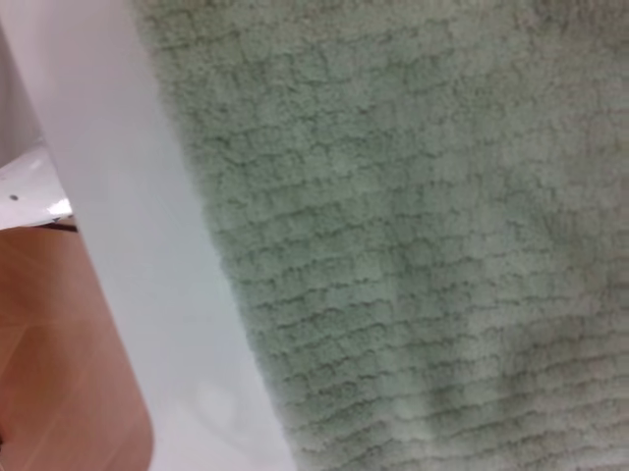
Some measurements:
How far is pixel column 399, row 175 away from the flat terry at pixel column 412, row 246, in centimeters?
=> 2.3
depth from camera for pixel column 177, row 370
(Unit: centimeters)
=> 21.5
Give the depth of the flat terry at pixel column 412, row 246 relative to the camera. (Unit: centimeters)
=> 17.8
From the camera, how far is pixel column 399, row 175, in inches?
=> 6.7
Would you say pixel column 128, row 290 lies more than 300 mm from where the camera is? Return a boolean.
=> False
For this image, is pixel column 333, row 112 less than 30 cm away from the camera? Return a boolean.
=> True
